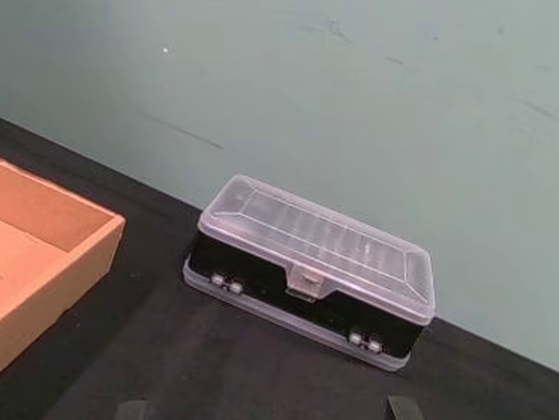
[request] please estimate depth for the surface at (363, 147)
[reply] It's about 70.4 cm away.
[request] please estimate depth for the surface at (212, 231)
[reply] It's about 36.1 cm away.
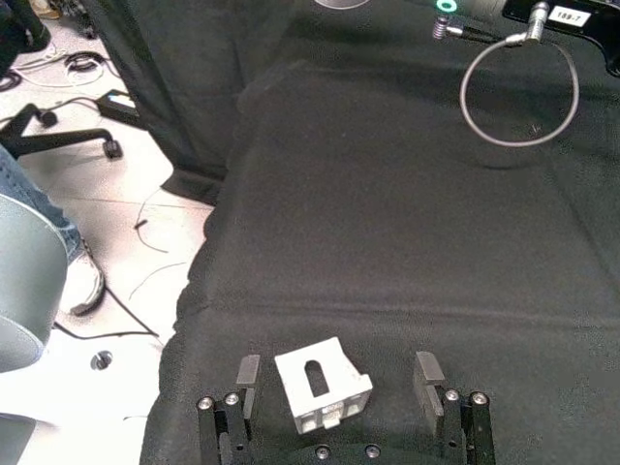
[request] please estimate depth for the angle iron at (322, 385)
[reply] It's about 19.5 cm away.
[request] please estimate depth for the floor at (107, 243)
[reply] It's about 122.6 cm away.
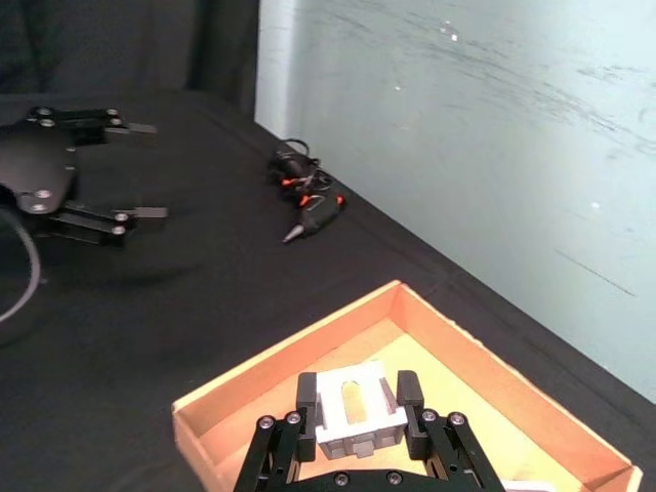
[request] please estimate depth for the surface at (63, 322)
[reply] It's about 28.7 cm away.
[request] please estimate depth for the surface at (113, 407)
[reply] It's about 24.8 cm away.
